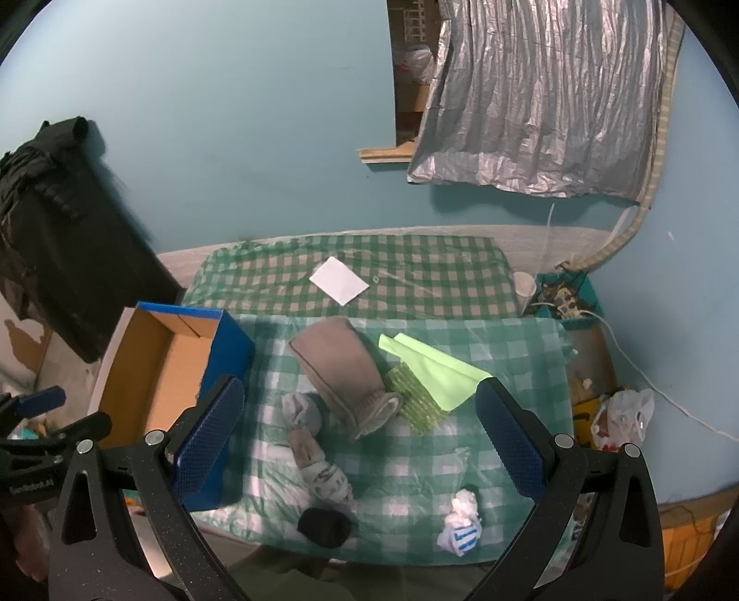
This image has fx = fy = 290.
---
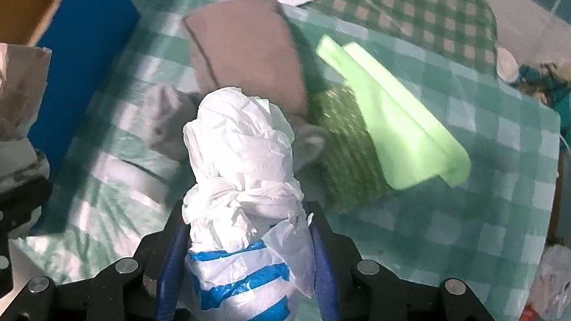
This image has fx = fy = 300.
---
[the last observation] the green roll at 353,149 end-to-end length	105 mm
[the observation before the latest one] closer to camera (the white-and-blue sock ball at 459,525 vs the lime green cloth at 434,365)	the white-and-blue sock ball
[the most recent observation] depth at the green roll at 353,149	248 mm
